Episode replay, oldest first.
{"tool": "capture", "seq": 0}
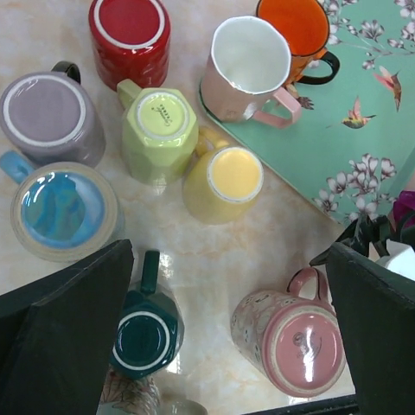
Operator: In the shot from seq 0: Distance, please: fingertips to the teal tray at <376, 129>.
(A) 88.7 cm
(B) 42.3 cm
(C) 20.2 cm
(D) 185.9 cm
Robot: (B) 42.3 cm
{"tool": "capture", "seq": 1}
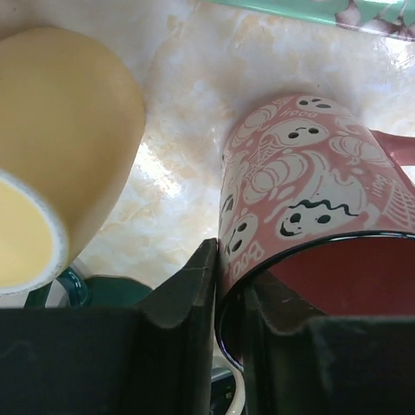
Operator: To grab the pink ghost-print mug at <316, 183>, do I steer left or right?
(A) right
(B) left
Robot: (A) right
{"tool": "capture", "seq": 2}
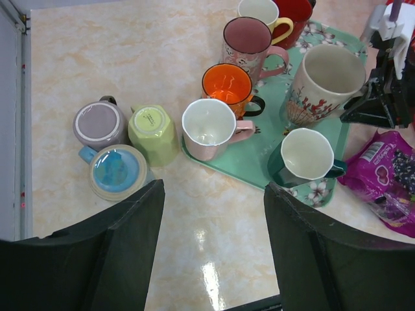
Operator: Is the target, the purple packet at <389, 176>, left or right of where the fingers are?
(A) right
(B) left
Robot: (A) right
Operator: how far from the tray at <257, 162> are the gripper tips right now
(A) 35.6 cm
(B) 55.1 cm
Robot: (A) 35.6 cm
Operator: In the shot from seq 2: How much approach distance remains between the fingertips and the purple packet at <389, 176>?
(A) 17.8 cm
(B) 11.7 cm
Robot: (A) 17.8 cm
